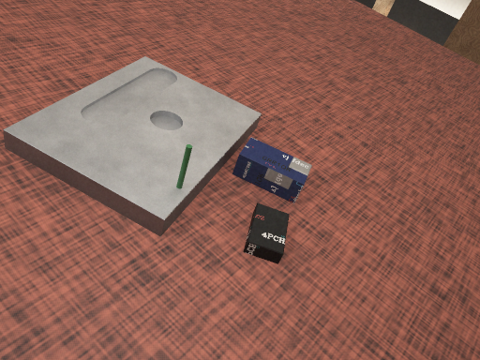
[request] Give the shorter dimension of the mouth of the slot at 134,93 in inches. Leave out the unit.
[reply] 1.4
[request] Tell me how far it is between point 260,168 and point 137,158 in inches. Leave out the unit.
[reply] 4.8
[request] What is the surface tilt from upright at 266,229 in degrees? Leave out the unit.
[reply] 90
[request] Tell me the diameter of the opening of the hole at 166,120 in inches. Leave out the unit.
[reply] 1.4
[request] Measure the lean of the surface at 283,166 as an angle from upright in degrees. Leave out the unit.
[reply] 90
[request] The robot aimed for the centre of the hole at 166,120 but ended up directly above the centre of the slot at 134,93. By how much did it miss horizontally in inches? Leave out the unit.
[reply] 2.2
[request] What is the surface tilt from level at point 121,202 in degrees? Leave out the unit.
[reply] 90
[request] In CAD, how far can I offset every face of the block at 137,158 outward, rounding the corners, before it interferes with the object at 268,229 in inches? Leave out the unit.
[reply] 2.1
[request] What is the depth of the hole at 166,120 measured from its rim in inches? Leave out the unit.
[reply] 0.3
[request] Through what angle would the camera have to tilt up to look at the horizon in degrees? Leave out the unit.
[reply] 40
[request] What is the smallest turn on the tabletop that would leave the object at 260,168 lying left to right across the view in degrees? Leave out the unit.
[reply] 21
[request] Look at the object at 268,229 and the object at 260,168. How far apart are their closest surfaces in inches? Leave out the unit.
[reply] 1.3
